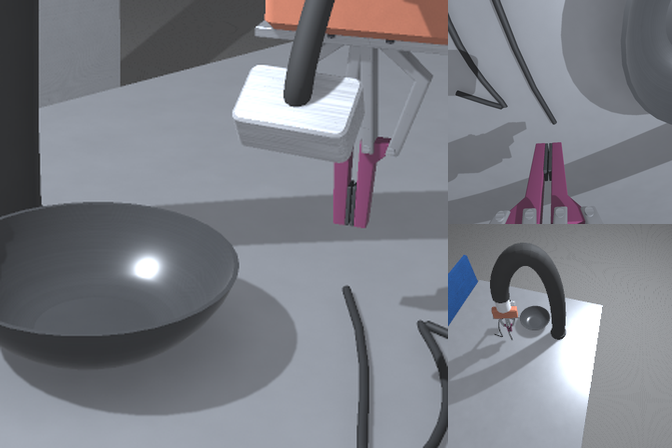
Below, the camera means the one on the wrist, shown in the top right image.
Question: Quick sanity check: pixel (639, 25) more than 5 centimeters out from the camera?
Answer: Yes

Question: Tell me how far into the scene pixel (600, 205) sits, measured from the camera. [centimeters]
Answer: 32.8 centimeters

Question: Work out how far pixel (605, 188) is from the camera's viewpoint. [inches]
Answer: 11.4 inches

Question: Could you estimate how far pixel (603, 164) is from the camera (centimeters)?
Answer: 24.6 centimeters

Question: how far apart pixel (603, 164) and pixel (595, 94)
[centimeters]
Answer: 12.9 centimeters

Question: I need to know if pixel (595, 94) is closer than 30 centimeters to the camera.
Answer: Yes

